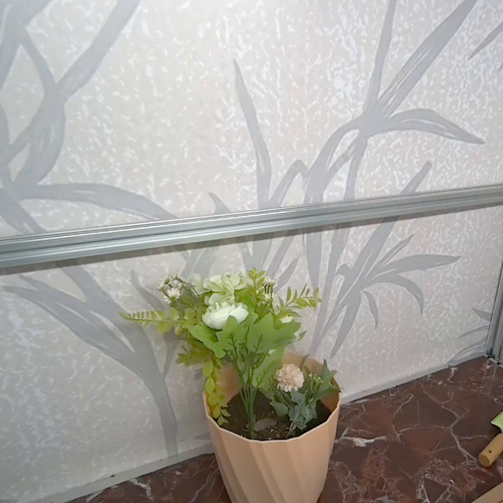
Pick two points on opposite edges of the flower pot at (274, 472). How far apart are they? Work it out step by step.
Physical size ≈ 15.5 cm
Edge pixels: (217, 461), (329, 459)
Size in the image = √((329 - 217)² + (461 - 459)²) = 112 px
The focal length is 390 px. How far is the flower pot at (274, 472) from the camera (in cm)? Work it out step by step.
Depth = focal length × physical size / size in the image = 390 × 15.5 / 112 = 54.0 cm
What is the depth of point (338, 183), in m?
0.691
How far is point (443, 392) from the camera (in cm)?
86.6
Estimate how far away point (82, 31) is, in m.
0.463
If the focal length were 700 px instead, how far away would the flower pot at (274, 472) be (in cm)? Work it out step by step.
Depth = focal length × physical size / size in the image = 700 × 15.5 / 112 = 96.9 cm
